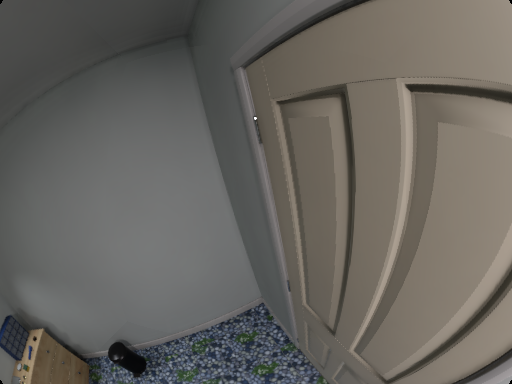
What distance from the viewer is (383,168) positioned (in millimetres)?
247

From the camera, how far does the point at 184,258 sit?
1345mm

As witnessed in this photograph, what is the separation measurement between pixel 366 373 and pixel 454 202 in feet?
2.533

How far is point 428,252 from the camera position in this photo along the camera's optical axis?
0.202m

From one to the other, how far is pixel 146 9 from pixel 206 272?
5.894 ft

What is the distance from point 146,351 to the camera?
1338mm

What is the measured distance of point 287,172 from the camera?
0.527 meters

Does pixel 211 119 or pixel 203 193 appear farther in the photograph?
pixel 203 193

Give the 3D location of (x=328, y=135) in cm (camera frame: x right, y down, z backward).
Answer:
(13.8, -10.8, -33.6)

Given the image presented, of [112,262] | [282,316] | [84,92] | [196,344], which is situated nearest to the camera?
[84,92]

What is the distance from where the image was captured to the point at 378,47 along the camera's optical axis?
0.165 meters

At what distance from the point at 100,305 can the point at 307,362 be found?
6.167ft

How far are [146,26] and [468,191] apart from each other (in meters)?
1.296

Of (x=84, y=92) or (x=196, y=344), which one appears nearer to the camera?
(x=84, y=92)

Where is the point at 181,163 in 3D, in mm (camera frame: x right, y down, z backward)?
(-479, -183, -1158)

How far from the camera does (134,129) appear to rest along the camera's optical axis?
0.962 m

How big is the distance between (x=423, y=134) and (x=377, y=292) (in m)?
0.343

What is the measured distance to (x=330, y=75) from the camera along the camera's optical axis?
26.3 cm

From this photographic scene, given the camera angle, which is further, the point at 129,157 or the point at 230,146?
the point at 129,157

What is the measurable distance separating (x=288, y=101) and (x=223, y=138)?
601 mm

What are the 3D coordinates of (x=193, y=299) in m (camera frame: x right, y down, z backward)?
(-0.567, 0.976, -1.485)

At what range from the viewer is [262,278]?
1.403m

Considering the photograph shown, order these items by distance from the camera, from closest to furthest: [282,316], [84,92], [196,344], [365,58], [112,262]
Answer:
1. [365,58]
2. [84,92]
3. [112,262]
4. [282,316]
5. [196,344]
